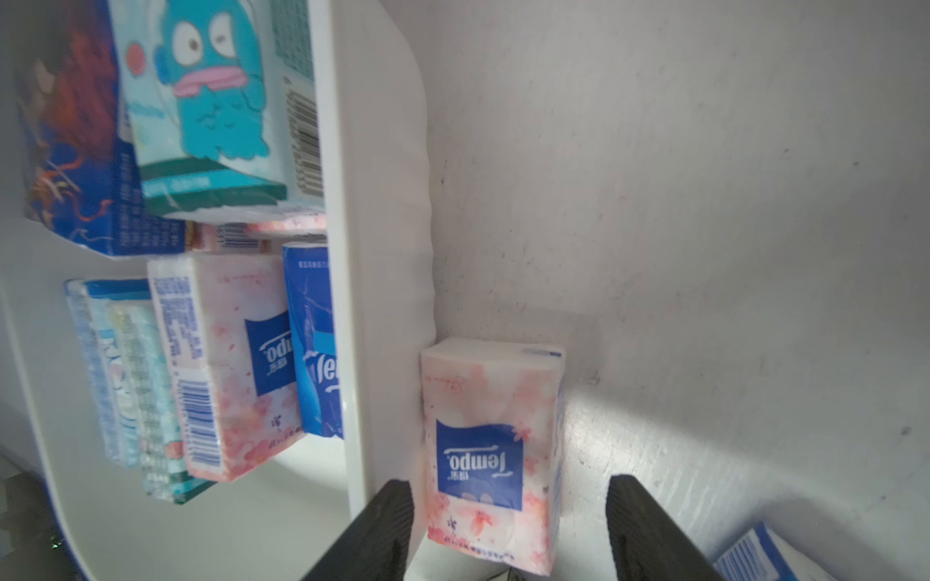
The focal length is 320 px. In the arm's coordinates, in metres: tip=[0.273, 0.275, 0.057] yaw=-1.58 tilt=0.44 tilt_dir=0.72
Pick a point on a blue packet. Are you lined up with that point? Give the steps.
Blue packet: at (305, 255)
Spot straight below the gripper: (507, 455)
Error right in the image ~ -0.070 m
Error up in the image ~ 0.061 m
Image right, in the arm's axes = (cos(yaw), sin(yaw)) = (cos(-1.58), sin(-1.58)) = (-0.009, -1.000)
Image up, in the arm's axes = (-sin(yaw), cos(yaw)) = (1.000, -0.009)
Move = error right * image right + error up * image up = -0.070 * (-0.009, -1.000) + 0.061 * (1.000, -0.009) = (0.062, 0.069) m
New position = tip + move = (0.273, 0.275) + (0.062, 0.069) = (0.335, 0.344) m
Distance to move = sqrt(0.062**2 + 0.069**2) = 0.093 m
Lined up (within 0.02 m)? 0.093 >= 0.02, so no
